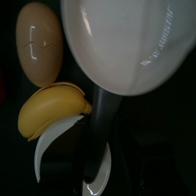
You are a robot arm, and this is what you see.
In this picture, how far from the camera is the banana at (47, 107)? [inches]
5.1
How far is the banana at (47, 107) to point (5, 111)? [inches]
3.1
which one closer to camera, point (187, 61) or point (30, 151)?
point (187, 61)
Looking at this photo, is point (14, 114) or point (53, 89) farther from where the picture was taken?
point (14, 114)
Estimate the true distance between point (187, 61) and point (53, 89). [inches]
5.9
